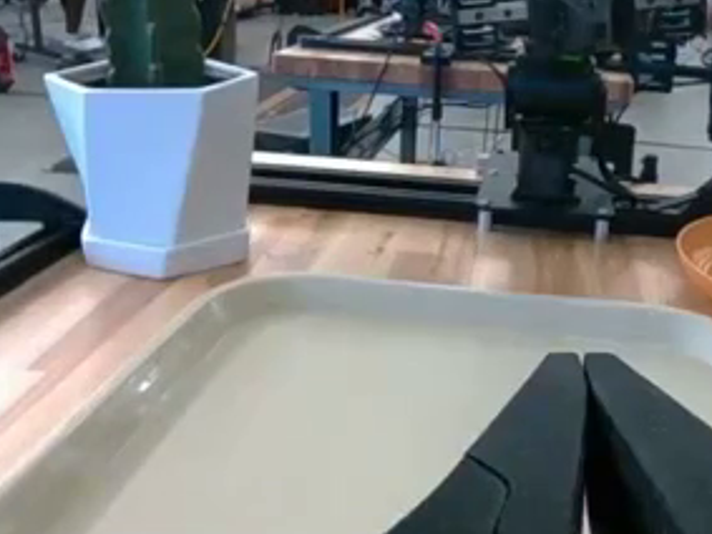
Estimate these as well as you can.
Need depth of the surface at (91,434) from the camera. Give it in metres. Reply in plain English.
The surface at (91,434) is at a depth of 0.438 metres.
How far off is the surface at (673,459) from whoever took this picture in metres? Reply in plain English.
Along the camera's viewing axis, the surface at (673,459) is 0.070 metres out.
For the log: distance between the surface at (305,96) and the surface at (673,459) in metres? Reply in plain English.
In the real scene, the surface at (305,96) and the surface at (673,459) are separated by 1.922 metres, point to point.
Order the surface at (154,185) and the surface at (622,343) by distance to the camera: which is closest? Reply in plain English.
Of the two, the surface at (154,185) and the surface at (622,343), the one nearest the camera is the surface at (622,343).
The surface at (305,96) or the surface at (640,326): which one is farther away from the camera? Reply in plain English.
Of the surface at (305,96) and the surface at (640,326), the more remote from the camera is the surface at (305,96).
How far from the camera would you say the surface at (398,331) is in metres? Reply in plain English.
The image puts the surface at (398,331) at a depth of 0.551 metres.
